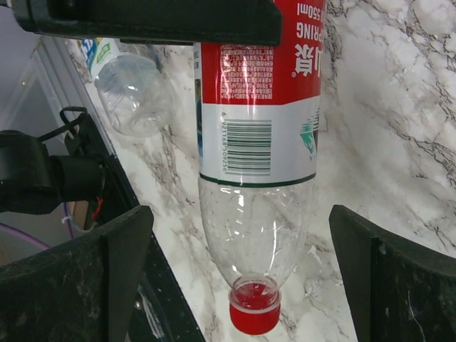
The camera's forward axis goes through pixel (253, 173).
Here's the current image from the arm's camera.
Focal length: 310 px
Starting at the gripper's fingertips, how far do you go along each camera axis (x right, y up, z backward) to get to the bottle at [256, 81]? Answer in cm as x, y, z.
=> (0.8, 5.6, 2.2)
